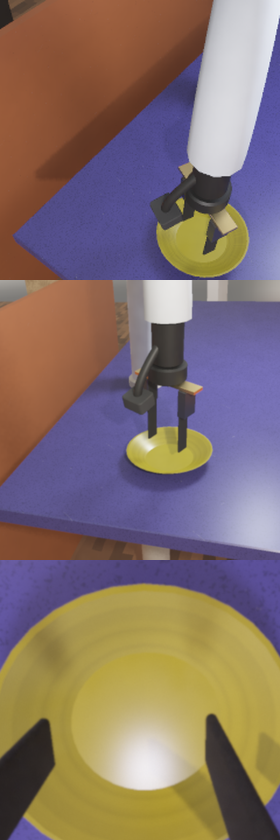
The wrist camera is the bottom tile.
distance from camera to the plate located at (x=143, y=717): 15.0 cm
the spot at pixel (x=136, y=677) camera distance: 14.0 cm
the spot at pixel (x=160, y=716) or the spot at pixel (x=45, y=644) nearer camera: The spot at pixel (x=45, y=644)
closest to lens, the spot at pixel (x=65, y=806) or the spot at pixel (x=22, y=626): The spot at pixel (x=22, y=626)
depth reading for the spot at pixel (x=270, y=770): 14.2 cm
dist the spot at pixel (x=65, y=806) to the plate located at (x=143, y=717): 6.7 cm
